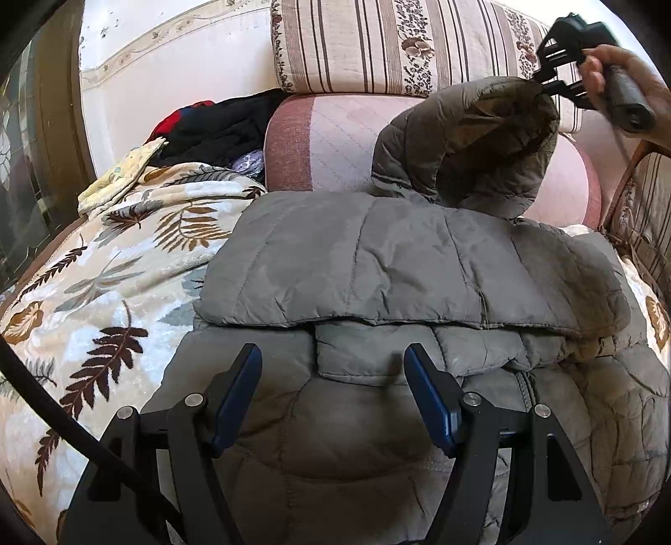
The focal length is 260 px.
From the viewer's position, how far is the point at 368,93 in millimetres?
396

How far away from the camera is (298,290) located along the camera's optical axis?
15.4cm

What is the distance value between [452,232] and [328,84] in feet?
1.295

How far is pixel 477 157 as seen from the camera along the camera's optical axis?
318 mm

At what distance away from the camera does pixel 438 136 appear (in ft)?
0.857

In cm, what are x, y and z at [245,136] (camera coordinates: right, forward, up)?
(-19.5, 48.3, 31.6)

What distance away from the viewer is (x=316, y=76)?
0.370m

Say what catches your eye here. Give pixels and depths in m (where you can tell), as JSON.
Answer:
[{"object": "grey-green quilted puffer jacket", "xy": [419, 273], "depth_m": 0.153}, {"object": "striped floral cushion", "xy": [399, 42]}, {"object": "pink bolster", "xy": [335, 142], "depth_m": 0.395}, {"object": "leaf-print blanket", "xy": [105, 273]}]

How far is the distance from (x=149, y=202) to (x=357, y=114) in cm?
41.1

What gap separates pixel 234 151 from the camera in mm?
479

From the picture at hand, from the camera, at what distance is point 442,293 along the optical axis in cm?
14.5

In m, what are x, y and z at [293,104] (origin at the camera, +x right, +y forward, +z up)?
(-0.080, 0.418, 0.345)

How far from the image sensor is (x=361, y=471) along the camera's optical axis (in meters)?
0.101

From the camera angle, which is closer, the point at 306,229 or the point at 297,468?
the point at 297,468

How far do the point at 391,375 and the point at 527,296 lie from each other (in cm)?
10.8

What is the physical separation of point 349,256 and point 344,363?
0.219ft

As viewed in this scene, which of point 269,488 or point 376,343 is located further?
point 376,343

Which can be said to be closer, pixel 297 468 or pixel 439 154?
pixel 297 468
